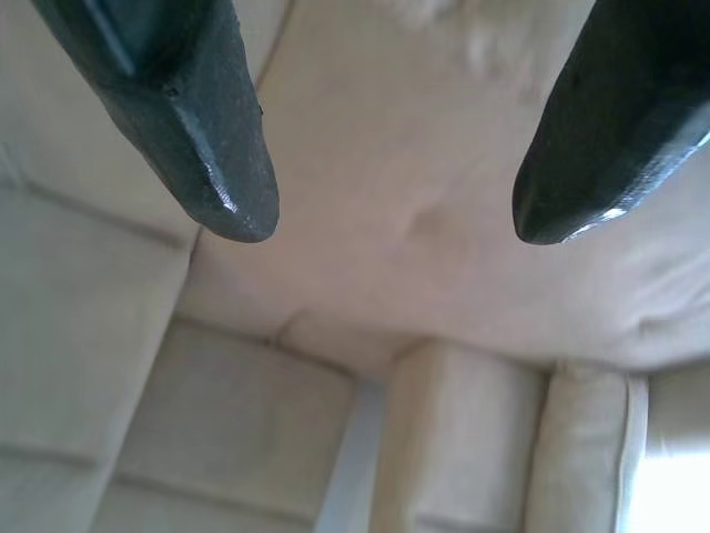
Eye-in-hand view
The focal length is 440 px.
### What depth would a depth sensor at the camera report for the spot at pixel (286, 307)?
99.0cm.

### Give me the range from the camera to the spot at pixel (432, 318).
93.0cm.

### Is the camera more than 160cm away from the spot at pixel (591, 475)? (yes/no)
No.

